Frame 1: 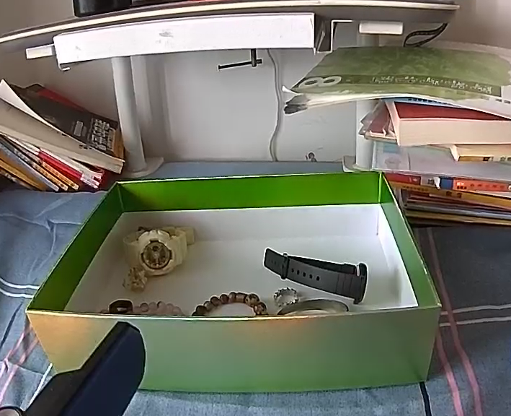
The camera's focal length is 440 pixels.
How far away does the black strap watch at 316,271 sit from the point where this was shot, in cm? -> 36.5 centimeters
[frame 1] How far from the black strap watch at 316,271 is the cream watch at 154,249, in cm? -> 15.7 centimeters
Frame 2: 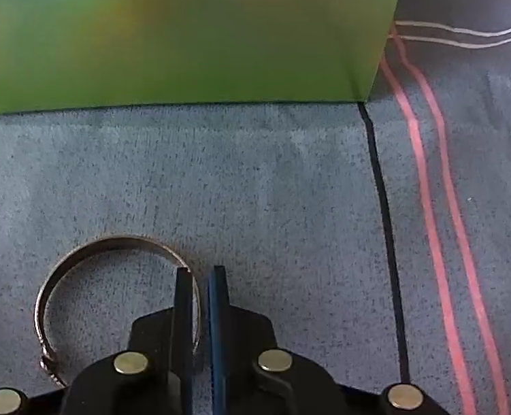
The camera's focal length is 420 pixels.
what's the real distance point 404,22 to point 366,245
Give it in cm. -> 15.8 centimeters
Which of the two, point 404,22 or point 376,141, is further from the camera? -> point 404,22
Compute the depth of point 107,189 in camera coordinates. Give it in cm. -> 16.0 centimeters
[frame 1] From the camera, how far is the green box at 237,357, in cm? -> 27.1 centimeters
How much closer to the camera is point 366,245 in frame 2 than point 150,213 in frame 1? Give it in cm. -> 30.6 centimeters
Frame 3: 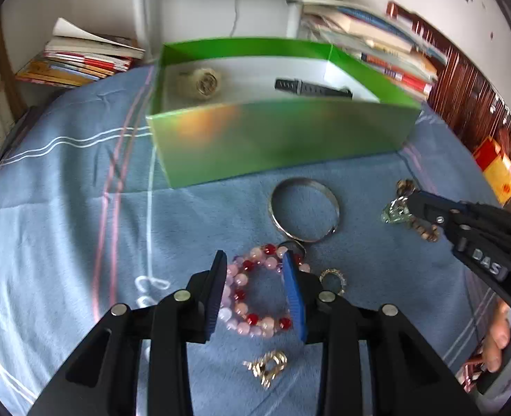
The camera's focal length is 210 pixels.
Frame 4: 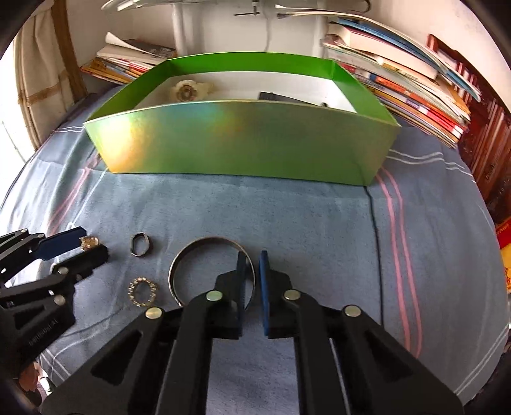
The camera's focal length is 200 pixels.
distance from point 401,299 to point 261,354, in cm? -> 11.2 centimeters
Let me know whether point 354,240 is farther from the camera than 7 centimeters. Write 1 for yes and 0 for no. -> 1
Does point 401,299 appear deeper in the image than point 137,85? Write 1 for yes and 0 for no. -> 0
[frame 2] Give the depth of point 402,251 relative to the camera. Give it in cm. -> 15.3 centimeters
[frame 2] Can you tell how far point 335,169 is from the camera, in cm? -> 17.1 centimeters
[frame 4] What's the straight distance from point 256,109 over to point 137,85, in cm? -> 19.3 centimeters
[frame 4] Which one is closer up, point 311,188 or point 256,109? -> point 256,109
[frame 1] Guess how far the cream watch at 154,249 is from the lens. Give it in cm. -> 41.6 centimeters
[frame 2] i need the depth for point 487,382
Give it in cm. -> 12.6 centimeters
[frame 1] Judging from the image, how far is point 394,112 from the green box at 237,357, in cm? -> 26.5 centimeters
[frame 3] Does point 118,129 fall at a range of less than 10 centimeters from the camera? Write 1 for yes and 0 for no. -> 0
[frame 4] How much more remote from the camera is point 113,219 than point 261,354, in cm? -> 5.3 centimeters
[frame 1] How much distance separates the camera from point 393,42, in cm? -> 51.5 centimeters
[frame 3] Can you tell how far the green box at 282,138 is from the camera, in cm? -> 15.8 centimeters
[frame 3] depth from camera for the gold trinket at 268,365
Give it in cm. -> 10.7 centimeters
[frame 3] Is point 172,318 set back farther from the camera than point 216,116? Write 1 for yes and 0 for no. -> 0
